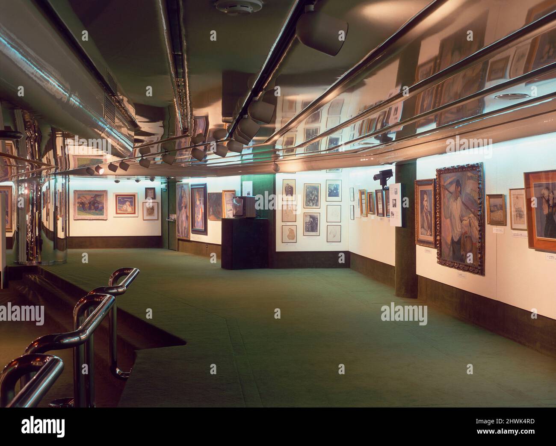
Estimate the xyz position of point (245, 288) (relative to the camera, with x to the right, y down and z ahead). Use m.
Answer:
(-0.69, 1.40, 11.13)

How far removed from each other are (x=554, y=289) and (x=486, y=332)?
1524mm

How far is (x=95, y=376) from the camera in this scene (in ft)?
24.7

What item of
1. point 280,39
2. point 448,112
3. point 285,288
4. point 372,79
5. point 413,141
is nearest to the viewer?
point 280,39

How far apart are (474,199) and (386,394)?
391 centimetres

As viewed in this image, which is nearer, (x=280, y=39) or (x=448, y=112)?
(x=280, y=39)

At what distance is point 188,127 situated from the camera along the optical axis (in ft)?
24.6

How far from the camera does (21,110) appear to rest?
3.84m

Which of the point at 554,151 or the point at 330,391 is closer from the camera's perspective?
the point at 330,391

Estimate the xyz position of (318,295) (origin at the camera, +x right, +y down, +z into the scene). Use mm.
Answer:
(808, 1430, 10375)

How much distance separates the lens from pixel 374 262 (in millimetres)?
12445

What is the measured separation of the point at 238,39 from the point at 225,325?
5004mm

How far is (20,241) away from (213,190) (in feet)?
19.7

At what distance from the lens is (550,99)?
16.9ft

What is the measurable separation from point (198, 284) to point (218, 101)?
675cm

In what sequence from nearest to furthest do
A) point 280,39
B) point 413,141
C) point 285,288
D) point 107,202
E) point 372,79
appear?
1. point 280,39
2. point 372,79
3. point 413,141
4. point 285,288
5. point 107,202

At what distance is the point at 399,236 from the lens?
10.0m

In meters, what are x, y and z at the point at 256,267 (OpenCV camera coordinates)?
(-0.59, 1.23, 14.52)

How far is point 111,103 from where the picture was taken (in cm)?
582

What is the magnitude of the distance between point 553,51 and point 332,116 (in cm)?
328

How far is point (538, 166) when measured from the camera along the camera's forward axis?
6.41 m

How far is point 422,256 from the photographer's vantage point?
9.62m
